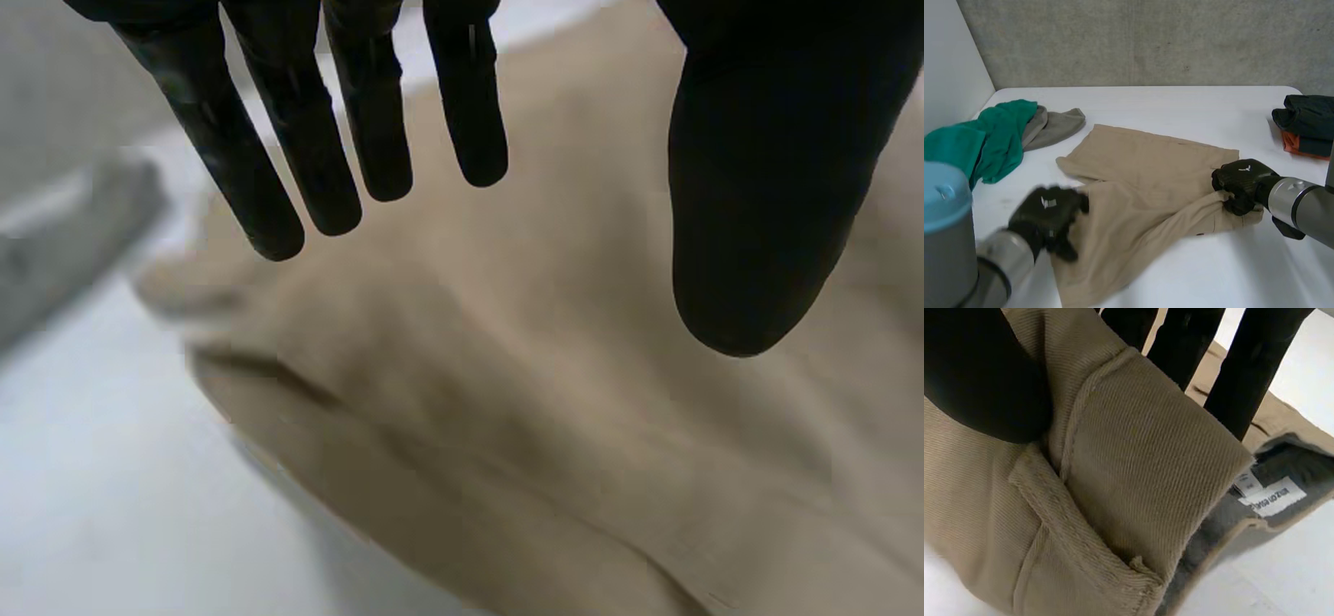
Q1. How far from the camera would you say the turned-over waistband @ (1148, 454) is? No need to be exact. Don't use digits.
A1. Nine centimetres.

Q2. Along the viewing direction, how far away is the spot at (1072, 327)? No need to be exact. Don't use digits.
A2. Nine centimetres.

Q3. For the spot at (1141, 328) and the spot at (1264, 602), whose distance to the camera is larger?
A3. The spot at (1264, 602).

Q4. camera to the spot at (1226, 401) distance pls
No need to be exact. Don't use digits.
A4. Thirteen centimetres.

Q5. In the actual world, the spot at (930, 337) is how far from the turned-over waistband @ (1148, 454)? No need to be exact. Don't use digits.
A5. Five centimetres.

